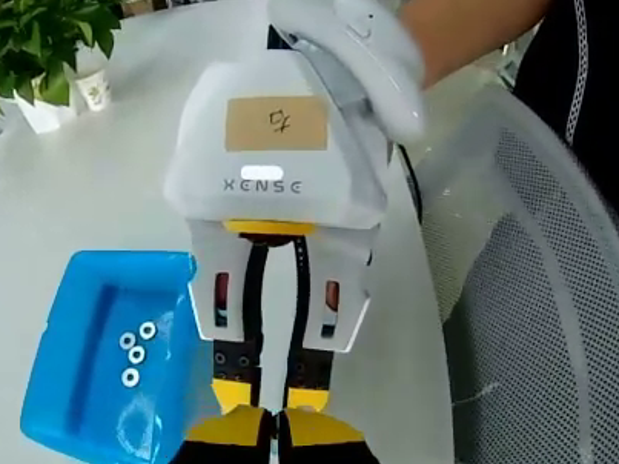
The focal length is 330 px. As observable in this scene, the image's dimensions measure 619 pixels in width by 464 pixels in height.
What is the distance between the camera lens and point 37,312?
9.45 inches

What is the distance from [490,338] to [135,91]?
2.299ft

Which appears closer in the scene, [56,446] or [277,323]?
[56,446]

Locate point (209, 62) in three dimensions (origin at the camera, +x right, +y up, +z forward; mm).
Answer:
(-208, 382, 626)

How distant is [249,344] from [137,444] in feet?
0.478

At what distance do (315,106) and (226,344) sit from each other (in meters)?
0.118

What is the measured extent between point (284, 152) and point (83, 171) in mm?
447

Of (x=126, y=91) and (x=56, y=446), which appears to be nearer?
(x=56, y=446)

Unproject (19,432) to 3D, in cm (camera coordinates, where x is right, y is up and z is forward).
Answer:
(-25.7, -17.6, 15.9)

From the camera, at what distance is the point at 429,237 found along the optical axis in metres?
0.354

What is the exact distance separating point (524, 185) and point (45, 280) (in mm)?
503

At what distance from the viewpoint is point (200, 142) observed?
7.8cm

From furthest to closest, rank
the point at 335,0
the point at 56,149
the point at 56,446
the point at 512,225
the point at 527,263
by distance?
the point at 56,149, the point at 512,225, the point at 527,263, the point at 56,446, the point at 335,0

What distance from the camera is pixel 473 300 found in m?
0.282

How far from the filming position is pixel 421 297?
0.923 ft

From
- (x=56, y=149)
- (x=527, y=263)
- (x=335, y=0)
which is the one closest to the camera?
(x=335, y=0)

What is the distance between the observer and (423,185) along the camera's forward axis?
37.4 cm

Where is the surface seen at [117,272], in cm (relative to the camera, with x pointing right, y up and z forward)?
(-16.7, -3.3, 24.7)

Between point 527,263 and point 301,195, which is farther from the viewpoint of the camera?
point 527,263

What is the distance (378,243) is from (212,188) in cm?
26.0

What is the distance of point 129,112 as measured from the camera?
0.486m

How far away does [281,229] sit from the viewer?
0.288 feet

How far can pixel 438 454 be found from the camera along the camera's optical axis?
19.2 cm
